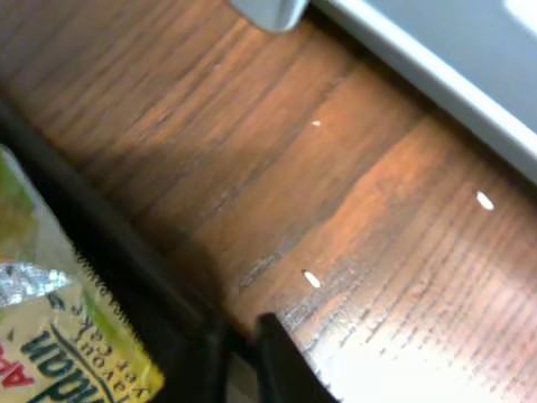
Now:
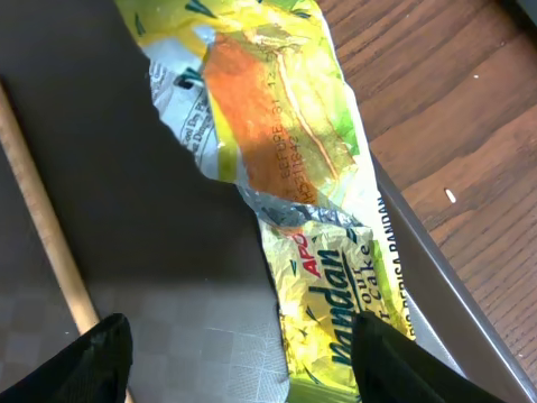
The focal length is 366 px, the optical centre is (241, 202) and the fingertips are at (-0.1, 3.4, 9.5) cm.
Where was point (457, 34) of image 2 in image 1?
[283, 77]
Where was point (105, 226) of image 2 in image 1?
out of view
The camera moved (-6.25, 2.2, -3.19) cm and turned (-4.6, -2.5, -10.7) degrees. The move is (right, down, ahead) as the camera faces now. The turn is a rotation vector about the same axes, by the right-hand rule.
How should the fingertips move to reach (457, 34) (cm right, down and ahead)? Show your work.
Same point in image 1: (283, 77)
Lens distortion: small
With the camera's turn undone = (283, 77) rotated by (4.6, 2.5, 10.7) degrees = (327, 54)
Shift in x = 327 − 457 = -130 px
Pixels from centre = 327 − 241 = 86 px
Depth = (focal length × move right − pixels from centre × move ahead) / shift = (366 × (-6.25) − 86 × (-3.19)) / (-130) = (-2287.5 − (-274.34)) / (-130) = -2013.16 / (-130) = 15.5 cm
Right of the camera ≈ 9.3 cm
Down from the camera ≈ -7.2 cm
From the fingertips = (right, down, depth) − fingertips = (9.3, -7.2, 15.5) − (-0.1, 3.4, 9.5) = (9.4, -10.6, 6.0) cm
Would the fingertips close on that exact spot? no
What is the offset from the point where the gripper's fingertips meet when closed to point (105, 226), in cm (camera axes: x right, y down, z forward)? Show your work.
Same point in image 1: out of view, so can't triangulate
Depth by eye ≈ 14.4 cm
Right of the camera = (x − centre x) × depth / focal length = (105 − 241) × 14.4 / 366 = -5.4 cm
Down from the camera = (y − centre y) × depth / focal length = (226 − 202) × 14.4 / 366 = 0.9 cm
From the fingertips = (right, down, depth) − fingertips = (-5.4, 0.9, 14.4) − (-0.1, 3.4, 9.5) = (-5.3, -2.5, 4.9) cm
Would the fingertips close on that exact spot? no
